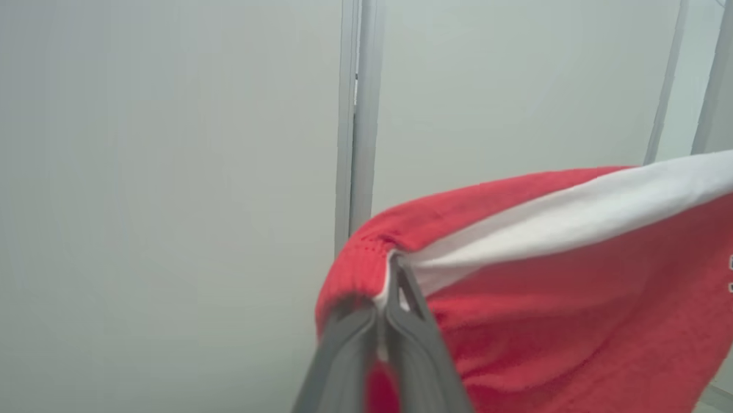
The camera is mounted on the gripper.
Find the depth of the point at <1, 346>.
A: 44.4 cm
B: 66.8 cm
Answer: A
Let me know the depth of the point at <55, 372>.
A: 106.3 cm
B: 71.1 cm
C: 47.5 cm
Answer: C
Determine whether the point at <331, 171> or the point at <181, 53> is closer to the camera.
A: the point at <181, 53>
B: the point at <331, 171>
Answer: A
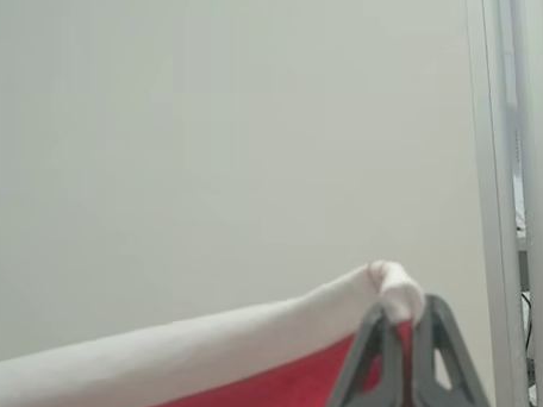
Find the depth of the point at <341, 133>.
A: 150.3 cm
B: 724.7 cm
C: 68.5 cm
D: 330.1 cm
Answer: C
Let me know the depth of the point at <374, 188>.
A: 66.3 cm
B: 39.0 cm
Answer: A
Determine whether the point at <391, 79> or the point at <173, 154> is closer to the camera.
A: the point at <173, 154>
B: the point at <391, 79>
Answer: B
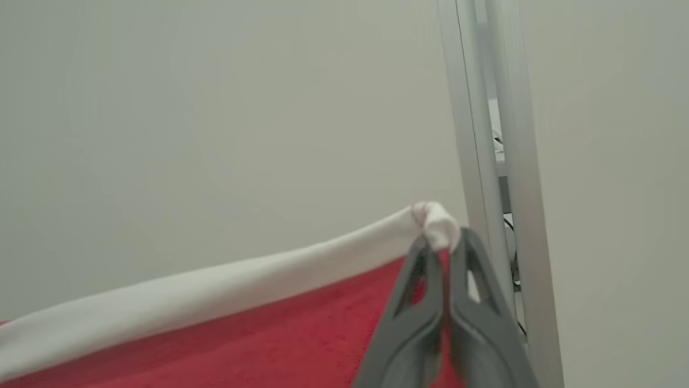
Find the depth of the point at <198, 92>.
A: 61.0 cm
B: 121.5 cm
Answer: A
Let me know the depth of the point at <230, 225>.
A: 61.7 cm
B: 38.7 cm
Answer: A
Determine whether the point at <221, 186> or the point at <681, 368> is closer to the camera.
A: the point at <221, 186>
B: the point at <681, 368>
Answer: B
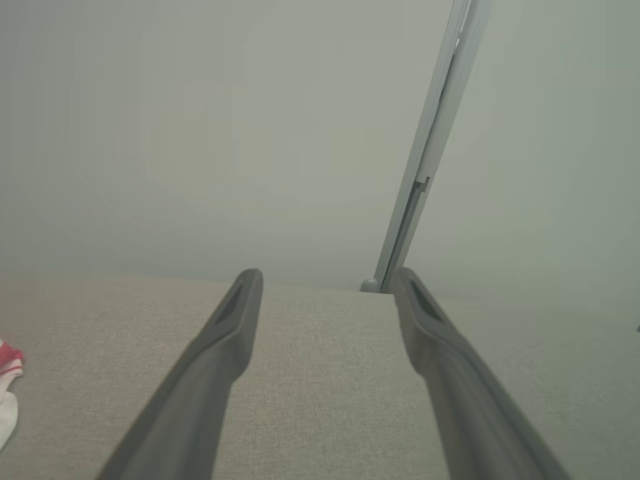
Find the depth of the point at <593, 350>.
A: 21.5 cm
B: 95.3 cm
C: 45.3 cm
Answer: C
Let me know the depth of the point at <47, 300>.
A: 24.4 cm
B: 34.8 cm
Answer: B
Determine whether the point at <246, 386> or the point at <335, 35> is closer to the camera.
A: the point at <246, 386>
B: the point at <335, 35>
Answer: A
